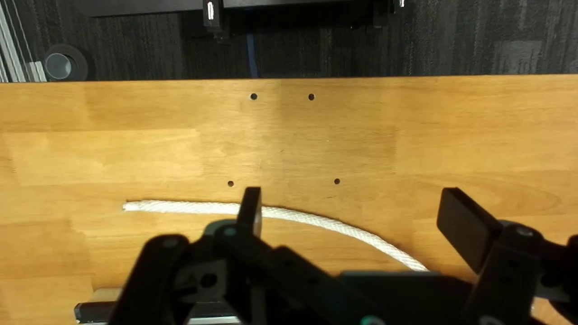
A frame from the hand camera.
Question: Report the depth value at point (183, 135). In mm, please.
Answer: Approx. 471 millimeters.

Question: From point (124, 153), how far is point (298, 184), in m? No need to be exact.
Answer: Approx. 0.25 meters.

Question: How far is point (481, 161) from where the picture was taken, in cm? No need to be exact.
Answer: Approx. 50 centimeters.

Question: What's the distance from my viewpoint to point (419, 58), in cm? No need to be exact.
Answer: Approx. 117 centimeters.

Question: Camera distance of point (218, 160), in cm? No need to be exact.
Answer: Approx. 48 centimeters.

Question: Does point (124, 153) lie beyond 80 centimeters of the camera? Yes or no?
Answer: No.

